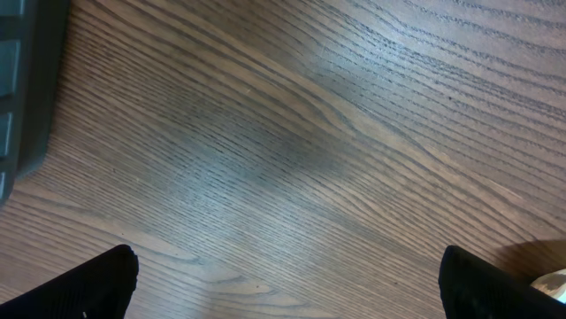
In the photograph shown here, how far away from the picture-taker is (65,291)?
63 millimetres

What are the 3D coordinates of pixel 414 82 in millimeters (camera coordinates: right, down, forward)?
(78, -47, 173)

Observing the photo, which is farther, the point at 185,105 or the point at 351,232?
the point at 351,232

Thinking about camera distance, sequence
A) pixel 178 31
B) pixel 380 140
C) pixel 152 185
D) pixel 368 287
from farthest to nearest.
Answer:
1. pixel 368 287
2. pixel 152 185
3. pixel 380 140
4. pixel 178 31

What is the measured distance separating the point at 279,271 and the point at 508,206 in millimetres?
177

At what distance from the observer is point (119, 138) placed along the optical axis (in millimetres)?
195

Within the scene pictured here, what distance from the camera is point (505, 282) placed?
0.218 ft

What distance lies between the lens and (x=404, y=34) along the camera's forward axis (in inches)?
6.40

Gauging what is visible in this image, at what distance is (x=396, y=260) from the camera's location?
22.6cm

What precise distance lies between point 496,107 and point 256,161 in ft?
0.513

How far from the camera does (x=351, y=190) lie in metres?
0.203

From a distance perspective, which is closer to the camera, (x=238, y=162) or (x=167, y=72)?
(x=167, y=72)

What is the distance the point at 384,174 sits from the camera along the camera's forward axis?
0.647ft

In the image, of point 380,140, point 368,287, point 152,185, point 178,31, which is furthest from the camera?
point 368,287

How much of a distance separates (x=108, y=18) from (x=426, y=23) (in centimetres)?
18.3

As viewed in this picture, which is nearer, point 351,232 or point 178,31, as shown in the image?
point 178,31

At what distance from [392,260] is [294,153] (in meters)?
0.119

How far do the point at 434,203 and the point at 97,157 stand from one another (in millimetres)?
242

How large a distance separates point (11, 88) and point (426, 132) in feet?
0.742

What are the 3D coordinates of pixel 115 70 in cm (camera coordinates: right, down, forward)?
(-10.5, -5.6, 17.7)

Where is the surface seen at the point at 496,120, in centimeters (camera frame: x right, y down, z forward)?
(13.4, -2.6, 17.9)

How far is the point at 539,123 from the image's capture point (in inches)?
7.05

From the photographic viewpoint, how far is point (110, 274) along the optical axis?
7.7cm
